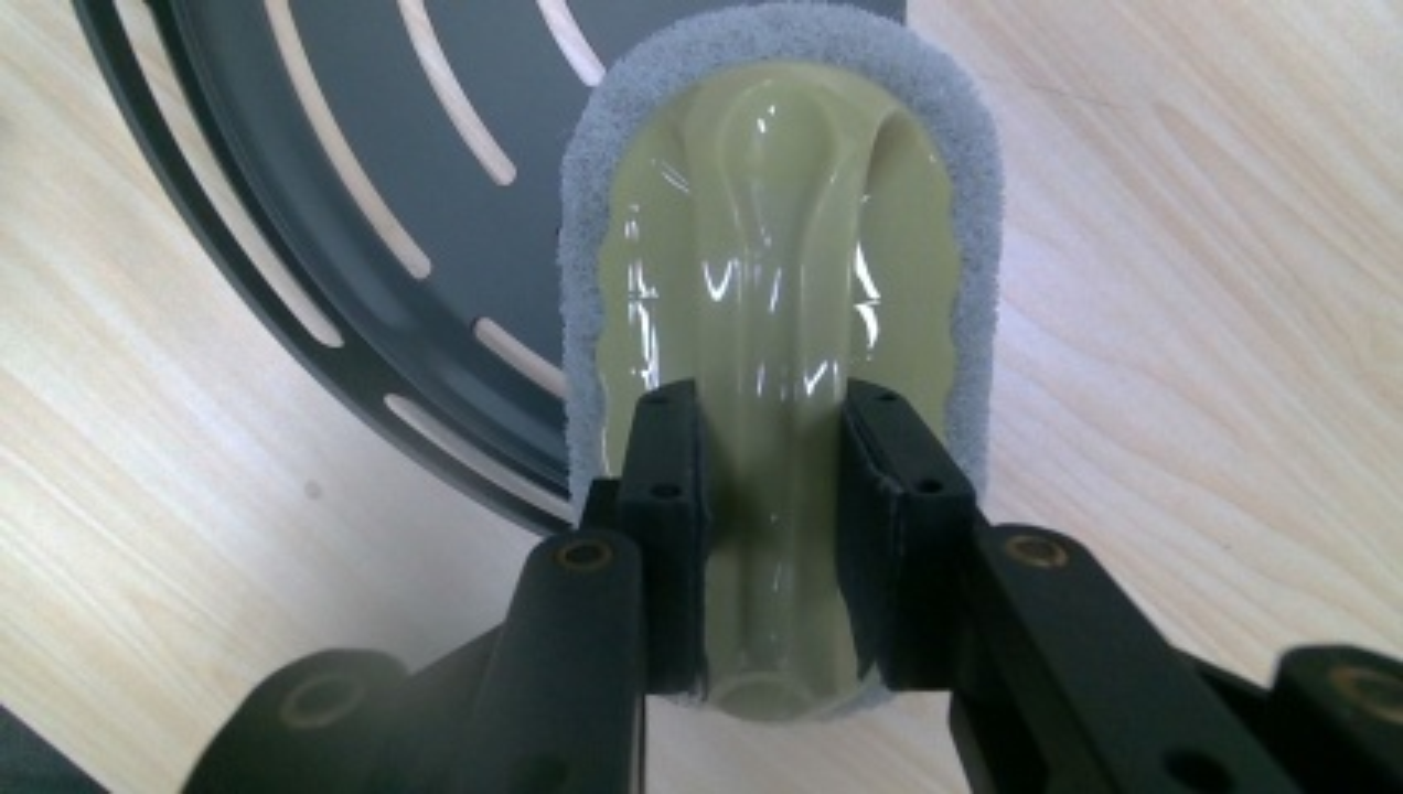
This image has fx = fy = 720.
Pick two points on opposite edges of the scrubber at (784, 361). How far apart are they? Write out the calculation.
True span ≈ 7.5 cm
Opposite edges: (568, 351), (988, 371)
Span in pixels = √((988 − 568)² + (371 − 351)²) = 420 px
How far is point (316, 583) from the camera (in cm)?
25.2
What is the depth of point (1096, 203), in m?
0.217
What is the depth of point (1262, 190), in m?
0.214
